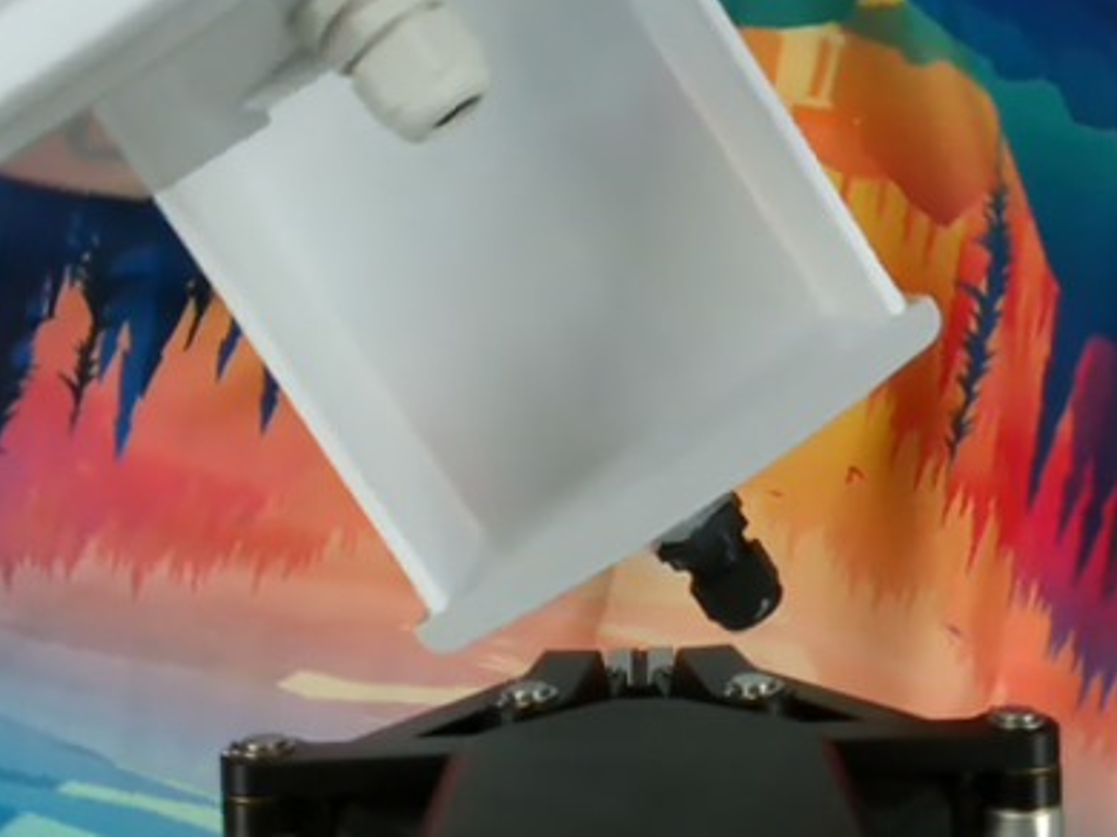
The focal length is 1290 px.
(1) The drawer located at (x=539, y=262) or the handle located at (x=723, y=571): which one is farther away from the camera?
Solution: drawer
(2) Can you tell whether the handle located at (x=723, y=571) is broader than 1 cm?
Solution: yes
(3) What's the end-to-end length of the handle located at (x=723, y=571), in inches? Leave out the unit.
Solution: 1.4
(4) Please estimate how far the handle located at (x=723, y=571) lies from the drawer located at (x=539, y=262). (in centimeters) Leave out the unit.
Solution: 12.6
